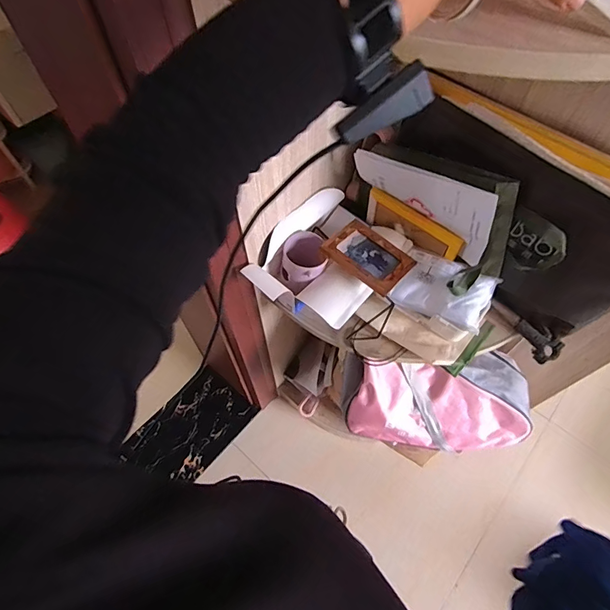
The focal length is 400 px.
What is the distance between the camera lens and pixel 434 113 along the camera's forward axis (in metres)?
0.692

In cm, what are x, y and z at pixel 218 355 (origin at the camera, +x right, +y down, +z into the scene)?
(-32.0, 18.8, 146.9)

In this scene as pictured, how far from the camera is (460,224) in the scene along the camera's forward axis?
0.693 m

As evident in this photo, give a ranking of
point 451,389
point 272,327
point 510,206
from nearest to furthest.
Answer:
point 510,206, point 451,389, point 272,327

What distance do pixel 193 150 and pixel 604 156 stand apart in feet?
2.096

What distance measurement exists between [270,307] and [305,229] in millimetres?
225

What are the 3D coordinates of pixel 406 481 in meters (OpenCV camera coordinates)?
(0.330, 0.574, 1.287)

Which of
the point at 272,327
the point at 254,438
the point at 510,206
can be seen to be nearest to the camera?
the point at 510,206

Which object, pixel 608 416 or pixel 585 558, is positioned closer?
pixel 585 558

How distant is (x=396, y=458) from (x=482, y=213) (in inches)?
37.54

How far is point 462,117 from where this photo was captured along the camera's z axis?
653 mm

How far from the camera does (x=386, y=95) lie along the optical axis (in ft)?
0.890

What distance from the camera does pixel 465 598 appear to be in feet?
3.667

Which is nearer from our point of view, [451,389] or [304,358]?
[451,389]

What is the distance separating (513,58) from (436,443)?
32.11 inches

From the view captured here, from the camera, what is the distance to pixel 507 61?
304 mm

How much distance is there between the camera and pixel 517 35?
0.309 meters

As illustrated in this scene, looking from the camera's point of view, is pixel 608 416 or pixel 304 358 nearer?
pixel 304 358

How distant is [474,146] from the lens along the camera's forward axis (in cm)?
65.6

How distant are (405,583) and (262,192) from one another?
3.789 feet

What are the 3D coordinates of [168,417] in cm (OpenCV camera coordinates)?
(-49.2, 40.6, 143.4)

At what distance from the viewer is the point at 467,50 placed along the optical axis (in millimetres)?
306

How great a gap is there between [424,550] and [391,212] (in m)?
1.009
